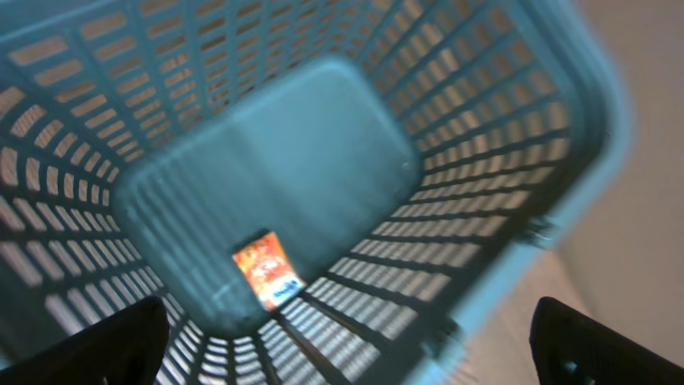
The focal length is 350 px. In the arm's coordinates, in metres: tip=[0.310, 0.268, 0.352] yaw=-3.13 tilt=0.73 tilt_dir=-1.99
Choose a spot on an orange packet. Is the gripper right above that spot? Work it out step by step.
Orange packet: pixel (262, 261)
Going straight down, the gripper lands at: (243, 273)
Error right in the image ≈ 0.019 m
Error up in the image ≈ 0.014 m
Image right, in the arm's axes = (cos(yaw), sin(yaw)) = (cos(-3.13), sin(-3.13)) = (-1.000, -0.012)
Image up, in the arm's axes = (-sin(yaw), cos(yaw)) = (0.012, -1.000)
Move = error right × image right + error up × image up = 0.019 × (-1.000, -0.012) + 0.014 × (0.012, -1.000) = (-0.019, -0.014) m
Goal = tip + move = (0.310, 0.268) + (-0.019, -0.014) = (0.291, 0.254) m
Length of the move = √((-0.019)² + (-0.014)²) = 0.024 m
Lined up (within 0.02 m)? 0.024 ≥ 0.02, so no
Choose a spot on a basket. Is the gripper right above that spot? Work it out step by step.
Basket: pixel (392, 129)
Going straight down, the gripper lands at: (243, 273)
Error right in the image ≈ 0.194 m
Error up in the image ≈ 0.198 m
Image right, in the arm's axes = (cos(yaw), sin(yaw)) = (cos(-3.13), sin(-3.13)) = (-1.000, -0.012)
Image up, in the arm's axes = (-sin(yaw), cos(yaw)) = (0.012, -1.000)
Move = error right × image right + error up × image up = 0.194 × (-1.000, -0.012) + 0.198 × (0.012, -1.000) = (-0.192, -0.200) m
Goal = tip + move = (0.310, 0.268) + (-0.192, -0.200) = (0.118, 0.068) m
Length of the move = √((-0.192)² + (-0.200)²) = 0.277 m
Lined up (within 0.02 m)? 0.277 ≥ 0.02, so no
